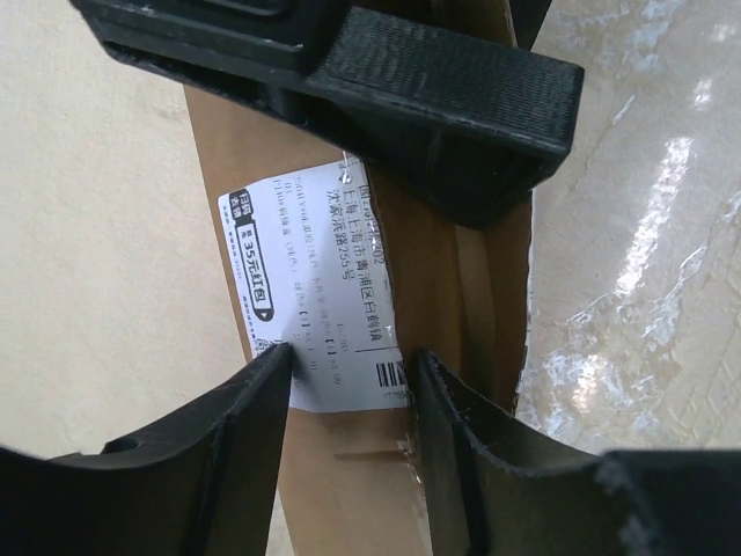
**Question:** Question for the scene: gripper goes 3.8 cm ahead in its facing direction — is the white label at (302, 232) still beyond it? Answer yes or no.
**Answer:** No

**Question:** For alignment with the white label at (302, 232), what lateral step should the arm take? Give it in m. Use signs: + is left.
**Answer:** 0.015

